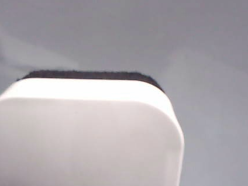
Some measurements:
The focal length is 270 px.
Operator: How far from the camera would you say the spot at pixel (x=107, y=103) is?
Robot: 7.1 centimeters.
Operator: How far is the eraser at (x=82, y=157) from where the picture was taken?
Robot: 7.7 centimeters.
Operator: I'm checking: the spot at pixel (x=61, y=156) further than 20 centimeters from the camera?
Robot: No.
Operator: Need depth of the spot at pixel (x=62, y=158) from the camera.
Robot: 7.7 centimeters.
